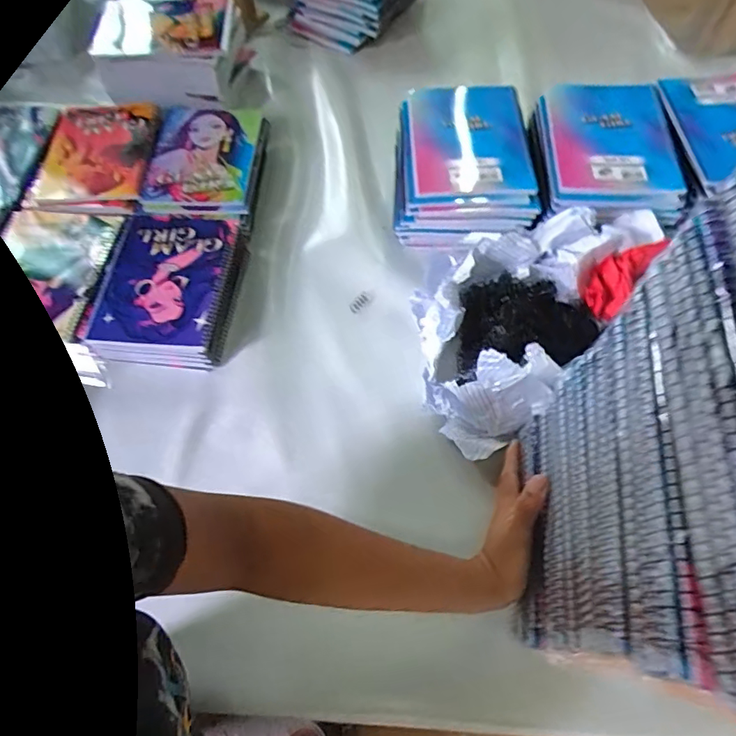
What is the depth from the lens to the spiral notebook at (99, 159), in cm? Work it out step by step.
Edge pixels: (23, 205), (157, 107)
Actual size across the line of sight ~ 24.1 cm
Size in the image = sqrt((157 - 23)**2 + (205 - 107)**2) = 166 px
Focal length ~ 510 px
Distance = focal length * actual size / size in the image = 510 * 24.1 / 166 = 74.0 cm
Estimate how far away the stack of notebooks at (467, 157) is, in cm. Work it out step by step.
Edge pixels: (465, 85), (465, 248)
Actual size across the line of sight ~ 21.7 cm
Size in the image = 248 - 85 = 163 px
Distance = focal length * actual size / size in the image = 510 * 21.7 / 163 = 67.9 cm
